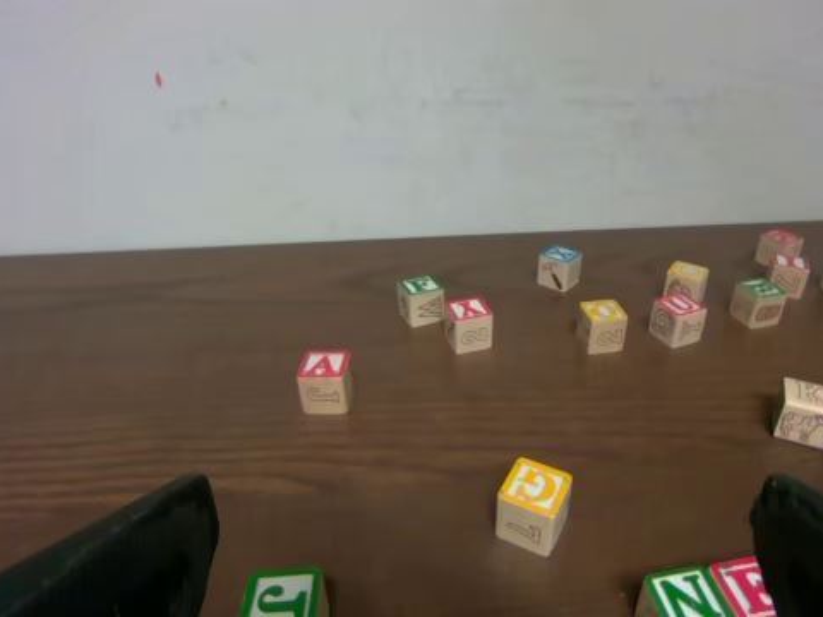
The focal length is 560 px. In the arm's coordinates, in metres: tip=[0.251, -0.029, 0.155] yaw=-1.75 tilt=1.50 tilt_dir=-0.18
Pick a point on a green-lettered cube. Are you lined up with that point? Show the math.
Green-lettered cube: pixel (283, 593)
Spot straight below the gripper: below the picture
Error right in the picture ≈ -0.076 m
Error up in the picture ≈ 0.073 m
Picture right, in the arm's axes = (cos(yaw), sin(yaw)) = (cos(-1.75), sin(-1.75)) = (-0.178, -0.984)
Picture up, in the arm's axes = (-sin(yaw), cos(yaw)) = (0.984, -0.178)
Move = error right × picture right + error up × picture up = -0.076 × (-0.178, -0.984) + 0.073 × (0.984, -0.178) = (0.085, 0.062) m
Goal = tip + move = (0.251, -0.029) + (0.085, 0.062) = (0.336, 0.033) m
Length of the move = √(0.085² + 0.062²) = 0.105 m
Lined up (within 0.02 m)? 0.105 ≥ 0.02, so no
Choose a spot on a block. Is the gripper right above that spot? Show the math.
Block: pixel (535, 491)
Spot straight below the gripper: below the picture
Error right in the picture ≈ 0.033 m
Error up in the picture ≈ 0.129 m
Picture right, in the arm's axes = (cos(yaw), sin(yaw)) = (cos(-1.75), sin(-1.75)) = (-0.178, -0.984)
Picture up, in the arm's axes = (-sin(yaw), cos(yaw)) = (0.984, -0.178)
Move = error right × picture right + error up × picture up = 0.033 × (-0.178, -0.984) + 0.129 × (0.984, -0.178) = (0.121, -0.055) m
Goal = tip + move = (0.251, -0.029) + (0.121, -0.055) = (0.372, -0.084) m
Length of the move = √(0.121² + (-0.055)²) = 0.133 m
Lined up (within 0.02 m)? 0.133 ≥ 0.02, so no
